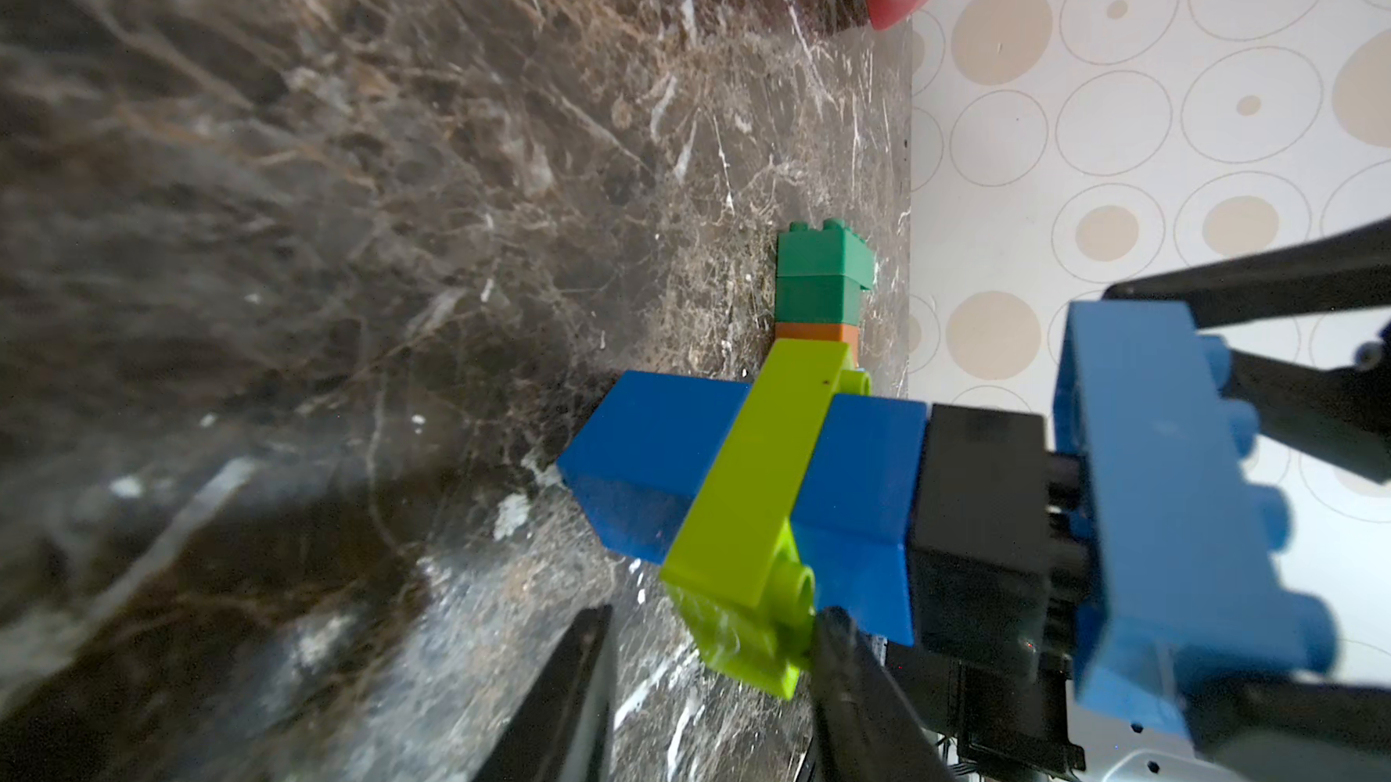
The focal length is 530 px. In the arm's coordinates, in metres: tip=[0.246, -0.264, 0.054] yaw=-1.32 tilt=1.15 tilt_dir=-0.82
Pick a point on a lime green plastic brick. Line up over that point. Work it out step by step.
Lime green plastic brick: pixel (739, 582)
Going straight down, the gripper lands at: (709, 634)
Error right in the image ~ -0.005 m, ignoring height (the point only appears right of the landing spot because of the viewpoint)
Error up in the image ~ 0.013 m
Image right, in the arm's axes = (cos(yaw), sin(yaw)) = (cos(-1.32), sin(-1.32)) = (0.248, -0.969)
Image up, in the arm's axes = (-sin(yaw), cos(yaw)) = (0.969, 0.248)
Move = error right * image right + error up * image up = -0.005 * (0.248, -0.969) + 0.013 * (0.969, 0.248) = (0.011, 0.008) m
New position = tip + move = (0.246, -0.264) + (0.011, 0.008) = (0.257, -0.256) m
Length of the move = sqrt(0.011**2 + 0.008**2) = 0.014 m
Lined up already (within 0.02 m)? 0.014 < 0.02, so yes
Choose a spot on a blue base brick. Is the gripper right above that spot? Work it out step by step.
Blue base brick: pixel (849, 518)
Going straight down, the gripper lands at: (709, 634)
Error right in the image ~ 0.006 m
Error up in the image ~ 0.022 m
Image right, in the arm's axes = (cos(yaw), sin(yaw)) = (cos(-1.32), sin(-1.32)) = (0.248, -0.969)
Image up, in the arm's axes = (-sin(yaw), cos(yaw)) = (0.969, 0.248)
Move = error right * image right + error up * image up = 0.006 * (0.248, -0.969) + 0.022 * (0.969, 0.248) = (0.023, 0.000) m
New position = tip + move = (0.246, -0.264) + (0.023, 0.000) = (0.269, -0.264) m
Length of the move = sqrt(0.023**2 + 0.000**2) = 0.023 m
Lined up (within 0.02 m)? 0.023 >= 0.02, so no
